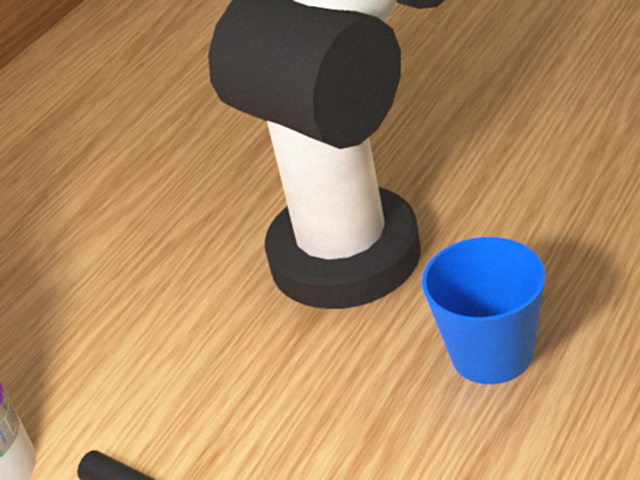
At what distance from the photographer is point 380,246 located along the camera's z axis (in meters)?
0.996

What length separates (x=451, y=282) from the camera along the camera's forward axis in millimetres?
921

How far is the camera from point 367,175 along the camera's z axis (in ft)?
3.157

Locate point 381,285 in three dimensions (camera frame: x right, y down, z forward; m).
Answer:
(0.050, 0.037, 0.987)

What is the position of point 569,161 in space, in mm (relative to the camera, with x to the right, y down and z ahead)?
(227, -71, 1094)

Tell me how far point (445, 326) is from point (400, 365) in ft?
0.259

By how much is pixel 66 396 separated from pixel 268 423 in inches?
6.99

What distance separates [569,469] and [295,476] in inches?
7.68

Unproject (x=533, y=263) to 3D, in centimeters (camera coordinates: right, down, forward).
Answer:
(15.8, 1.7, 88.9)

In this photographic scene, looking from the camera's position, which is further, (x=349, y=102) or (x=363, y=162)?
(x=363, y=162)

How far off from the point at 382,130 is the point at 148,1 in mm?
438

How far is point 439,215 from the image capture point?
3.505 feet

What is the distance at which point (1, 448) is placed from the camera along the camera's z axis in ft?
2.889

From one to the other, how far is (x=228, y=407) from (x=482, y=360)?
202 mm

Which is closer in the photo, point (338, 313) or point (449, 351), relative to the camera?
point (449, 351)

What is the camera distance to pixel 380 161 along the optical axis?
1.144 metres

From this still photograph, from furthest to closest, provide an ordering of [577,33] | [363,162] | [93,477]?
[577,33], [363,162], [93,477]

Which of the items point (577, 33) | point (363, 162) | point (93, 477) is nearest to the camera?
point (93, 477)

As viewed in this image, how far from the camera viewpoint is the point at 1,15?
139.0 centimetres

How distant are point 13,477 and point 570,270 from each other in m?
0.469

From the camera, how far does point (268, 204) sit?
112.3 centimetres

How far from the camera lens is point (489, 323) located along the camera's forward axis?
2.783ft
